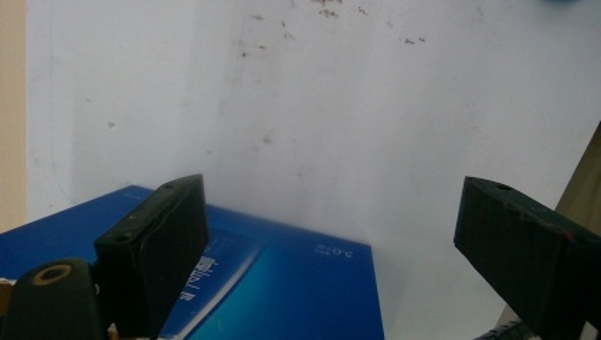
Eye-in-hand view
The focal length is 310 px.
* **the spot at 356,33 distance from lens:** 25 centimeters
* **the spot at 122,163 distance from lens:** 31 centimeters
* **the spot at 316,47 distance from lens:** 26 centimeters
